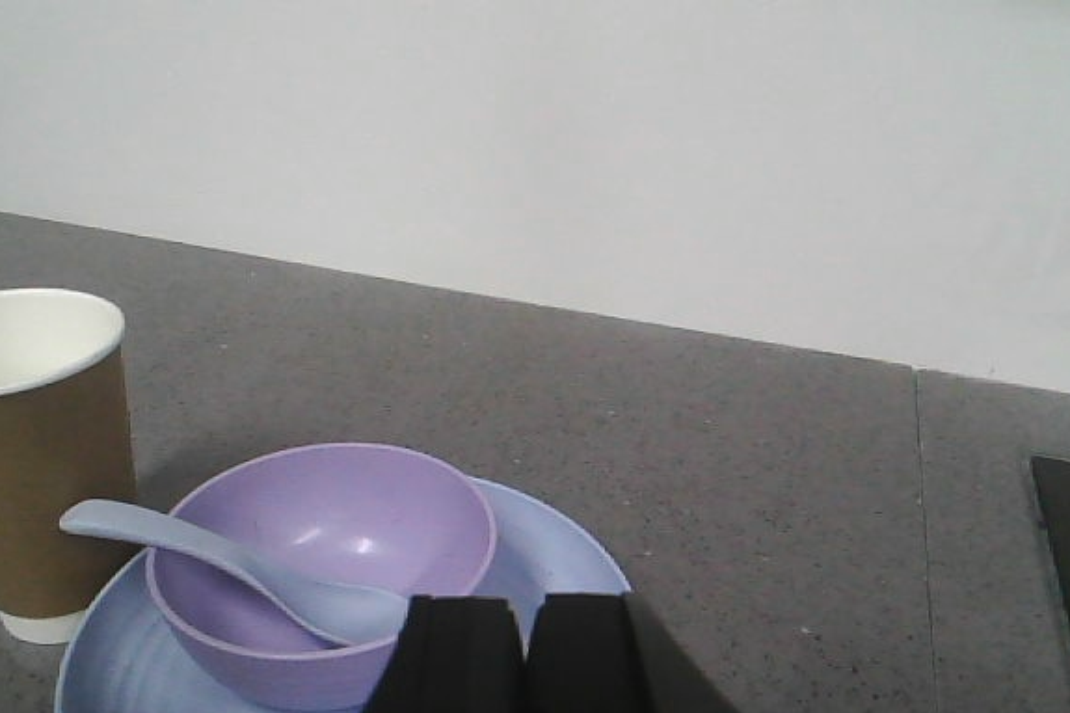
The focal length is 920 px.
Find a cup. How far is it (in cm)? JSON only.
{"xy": [30, 438], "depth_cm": 33.8}
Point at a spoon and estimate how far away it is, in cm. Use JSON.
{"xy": [341, 613], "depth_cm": 39.2}
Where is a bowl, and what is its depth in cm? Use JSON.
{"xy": [386, 516], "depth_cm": 42.3}
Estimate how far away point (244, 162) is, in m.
0.744
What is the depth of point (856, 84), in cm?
57.7
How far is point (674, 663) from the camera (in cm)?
9.8
